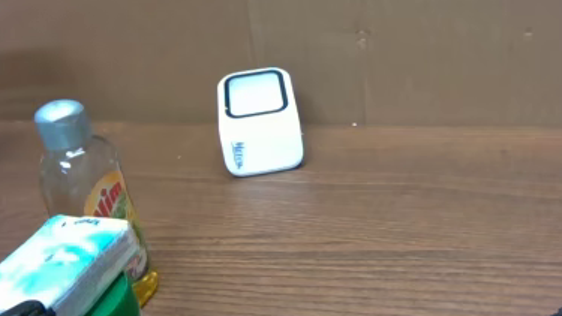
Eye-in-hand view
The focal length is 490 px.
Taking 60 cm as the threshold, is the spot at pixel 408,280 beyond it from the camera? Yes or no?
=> No.
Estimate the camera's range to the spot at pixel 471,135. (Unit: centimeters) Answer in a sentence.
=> The spot at pixel 471,135 sits 56.5 cm from the camera.
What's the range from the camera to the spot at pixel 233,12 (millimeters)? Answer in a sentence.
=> The spot at pixel 233,12 appears at a camera distance of 648 mm.
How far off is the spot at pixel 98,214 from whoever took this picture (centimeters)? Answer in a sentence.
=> The camera sees the spot at pixel 98,214 at a depth of 34.3 cm.
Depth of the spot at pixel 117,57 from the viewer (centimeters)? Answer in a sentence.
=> From the lens, the spot at pixel 117,57 is about 75.8 cm away.
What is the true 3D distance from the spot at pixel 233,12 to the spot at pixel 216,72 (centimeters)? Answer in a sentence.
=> The direct distance between the spot at pixel 233,12 and the spot at pixel 216,72 works out to 9.3 cm.
